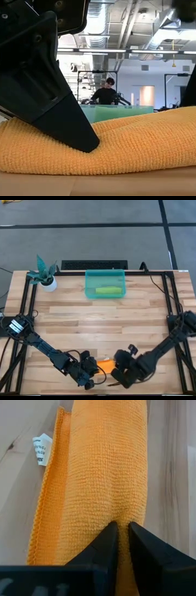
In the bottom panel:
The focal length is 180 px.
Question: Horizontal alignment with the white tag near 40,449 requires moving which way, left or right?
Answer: Left

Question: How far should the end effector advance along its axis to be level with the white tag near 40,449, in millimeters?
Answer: About 21mm

